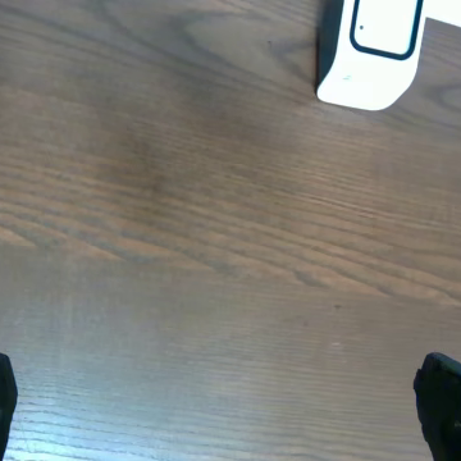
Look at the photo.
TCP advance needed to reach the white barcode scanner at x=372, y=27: 37.6 cm
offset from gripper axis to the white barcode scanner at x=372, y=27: right by 15.4 cm and up by 7.3 cm
